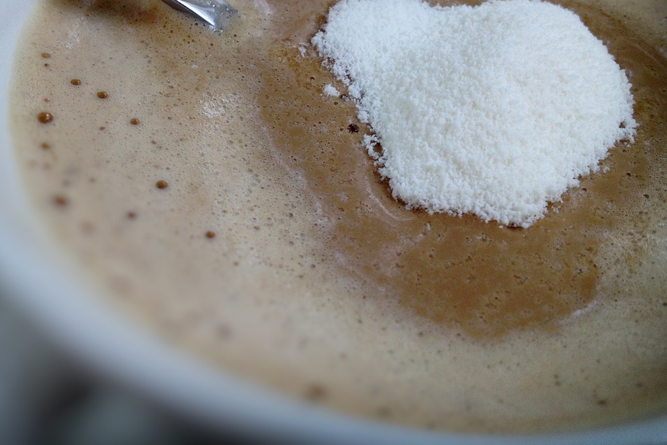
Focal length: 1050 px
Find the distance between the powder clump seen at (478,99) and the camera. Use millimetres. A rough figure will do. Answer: 99 mm.
